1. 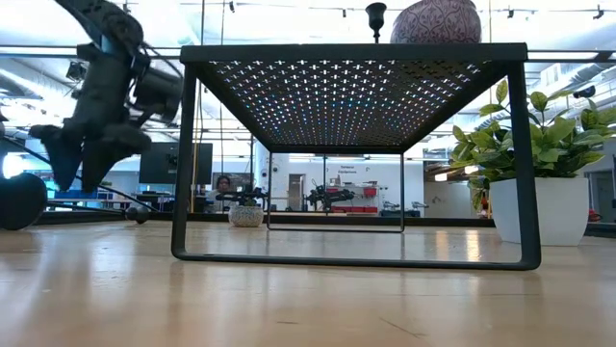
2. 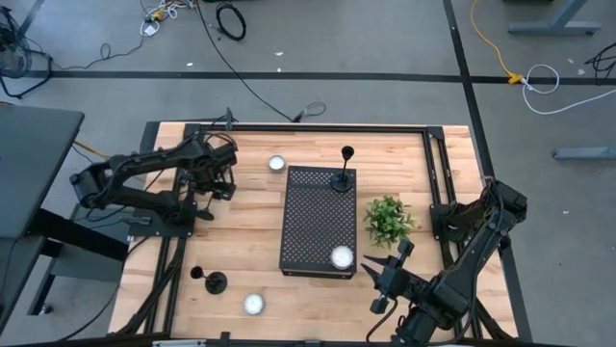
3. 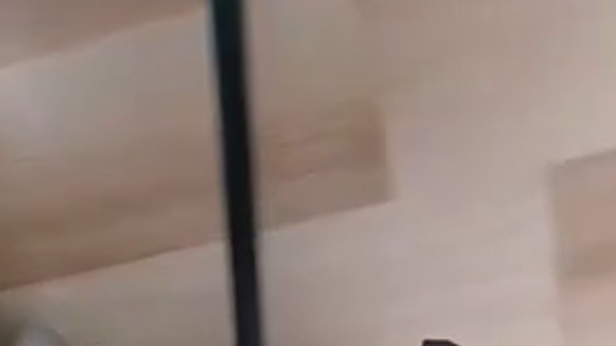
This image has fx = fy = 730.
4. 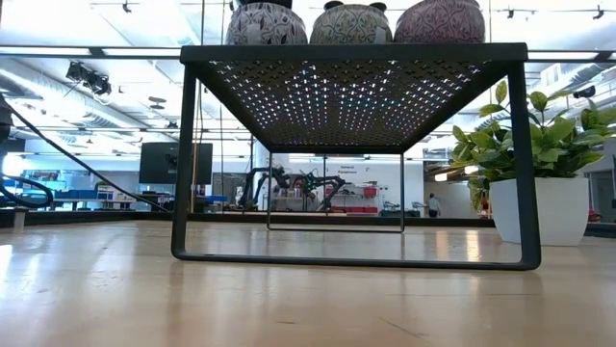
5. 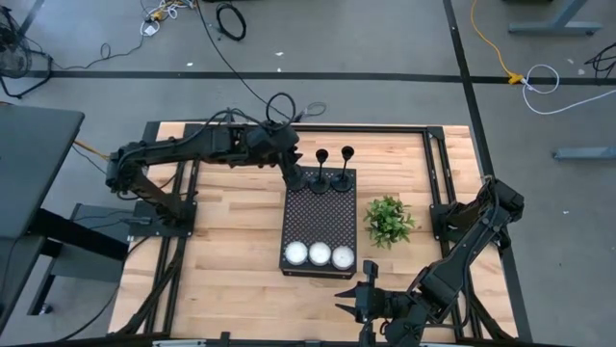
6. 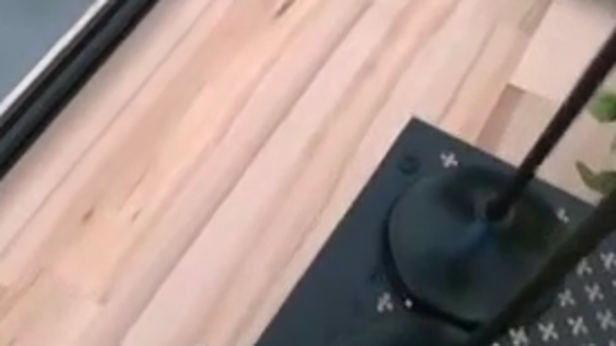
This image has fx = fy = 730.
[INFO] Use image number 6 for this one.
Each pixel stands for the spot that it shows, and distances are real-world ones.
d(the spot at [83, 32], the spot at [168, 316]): 204 mm
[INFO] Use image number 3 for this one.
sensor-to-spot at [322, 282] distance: 160 mm
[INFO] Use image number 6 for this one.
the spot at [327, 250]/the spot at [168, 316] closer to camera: the spot at [327, 250]
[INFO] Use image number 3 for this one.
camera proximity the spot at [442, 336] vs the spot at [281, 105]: the spot at [281, 105]
